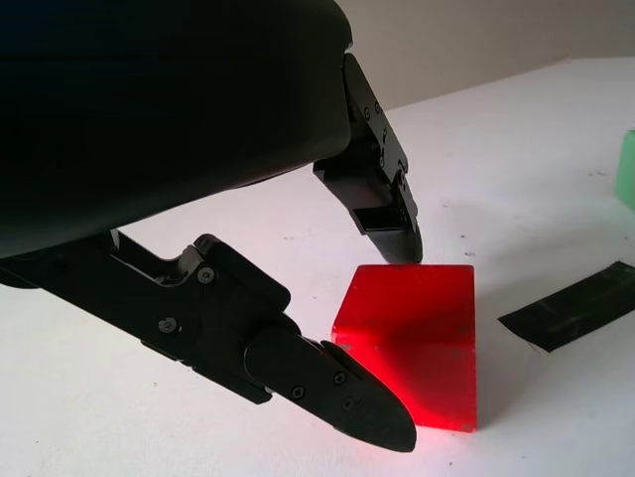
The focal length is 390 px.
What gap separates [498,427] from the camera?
5.29 inches

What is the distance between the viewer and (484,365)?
0.508 ft

